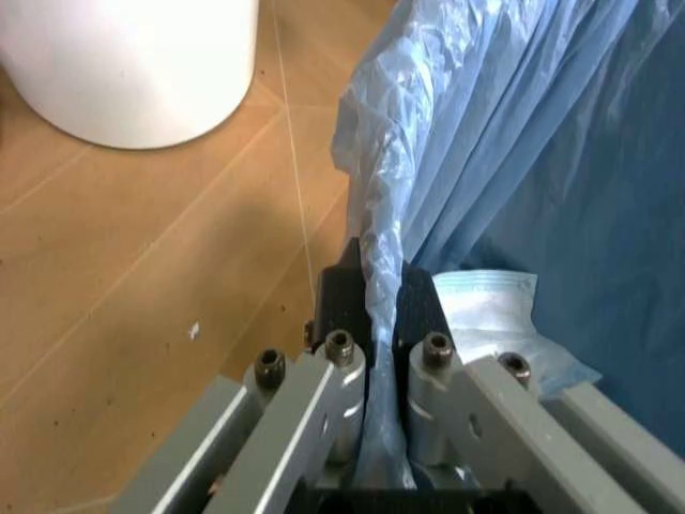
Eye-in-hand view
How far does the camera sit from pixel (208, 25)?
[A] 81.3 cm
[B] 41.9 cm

B

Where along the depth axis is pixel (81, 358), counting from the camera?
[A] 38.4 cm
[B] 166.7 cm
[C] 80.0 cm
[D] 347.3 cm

A

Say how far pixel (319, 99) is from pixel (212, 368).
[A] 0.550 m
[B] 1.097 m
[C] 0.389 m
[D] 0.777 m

C

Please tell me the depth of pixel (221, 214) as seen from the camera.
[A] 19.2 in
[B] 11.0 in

A

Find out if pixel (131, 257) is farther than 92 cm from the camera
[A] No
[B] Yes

A

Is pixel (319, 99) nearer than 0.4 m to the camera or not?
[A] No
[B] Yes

A

